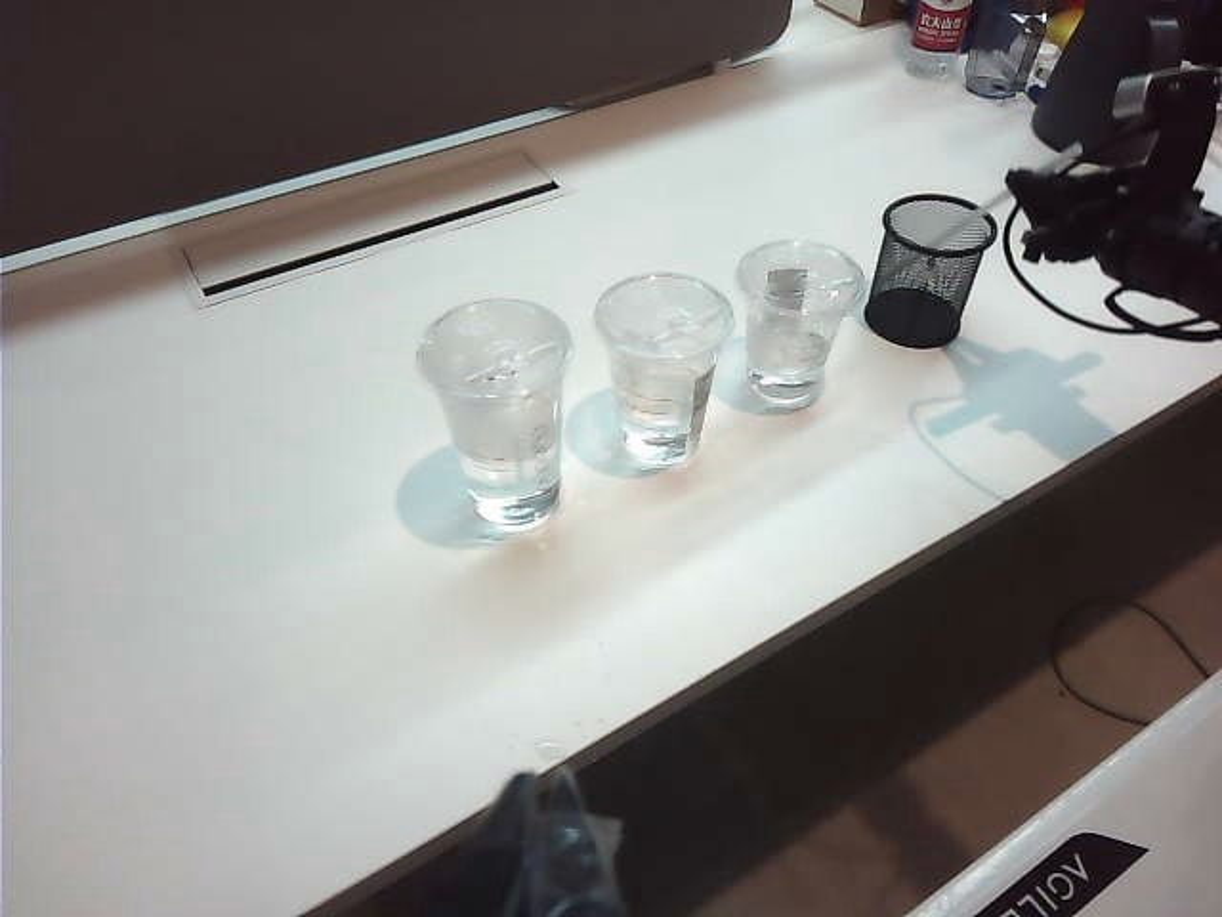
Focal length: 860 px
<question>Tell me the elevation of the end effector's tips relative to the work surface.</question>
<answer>About 0.399m</answer>
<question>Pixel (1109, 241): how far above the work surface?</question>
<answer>About 0.177m</answer>
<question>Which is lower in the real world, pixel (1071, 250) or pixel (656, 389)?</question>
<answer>Pixel (656, 389)</answer>
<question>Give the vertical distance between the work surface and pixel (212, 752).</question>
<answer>About 0.000m</answer>
